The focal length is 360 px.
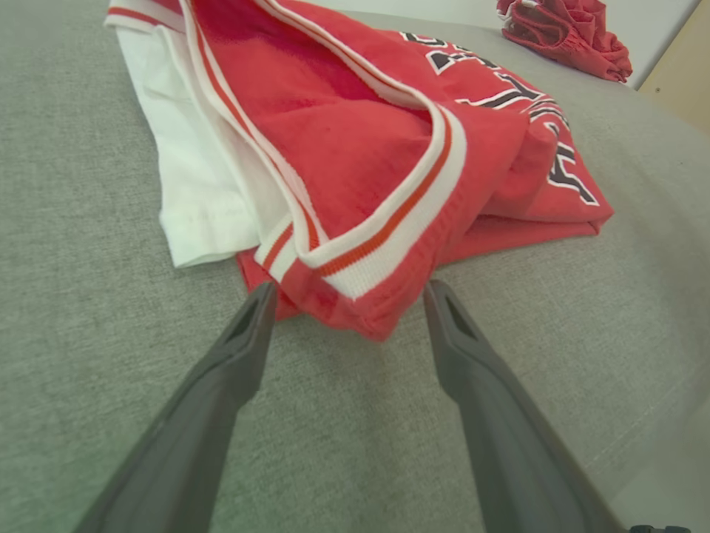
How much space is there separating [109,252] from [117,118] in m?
0.076

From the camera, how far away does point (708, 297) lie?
0.208m

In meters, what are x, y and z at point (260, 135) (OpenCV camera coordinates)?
(-0.033, -0.046, 0.124)

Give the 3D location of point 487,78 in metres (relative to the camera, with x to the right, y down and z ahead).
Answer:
(0.074, -0.104, 0.197)

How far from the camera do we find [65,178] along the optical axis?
0.436 feet

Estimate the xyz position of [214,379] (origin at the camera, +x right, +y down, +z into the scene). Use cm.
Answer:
(-2.8, 2.3, 7.2)

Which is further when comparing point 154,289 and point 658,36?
point 658,36

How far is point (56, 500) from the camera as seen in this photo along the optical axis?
0.085m

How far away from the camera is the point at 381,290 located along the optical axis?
0.095 m

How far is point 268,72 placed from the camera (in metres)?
0.141

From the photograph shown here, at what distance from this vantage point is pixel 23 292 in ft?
0.352

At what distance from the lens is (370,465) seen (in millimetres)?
110

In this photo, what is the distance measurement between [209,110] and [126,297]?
2.97 inches

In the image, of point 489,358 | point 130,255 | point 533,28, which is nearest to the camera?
point 489,358

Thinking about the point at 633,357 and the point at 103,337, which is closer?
the point at 103,337

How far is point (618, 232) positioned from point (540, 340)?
0.364 ft

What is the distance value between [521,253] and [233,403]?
154mm

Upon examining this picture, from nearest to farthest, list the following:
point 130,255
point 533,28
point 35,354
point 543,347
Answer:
point 35,354, point 130,255, point 543,347, point 533,28

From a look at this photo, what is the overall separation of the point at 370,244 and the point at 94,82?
0.581 ft

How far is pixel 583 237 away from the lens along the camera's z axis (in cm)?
20.1

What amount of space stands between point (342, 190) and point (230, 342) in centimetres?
5.5

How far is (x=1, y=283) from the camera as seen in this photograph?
10.7cm
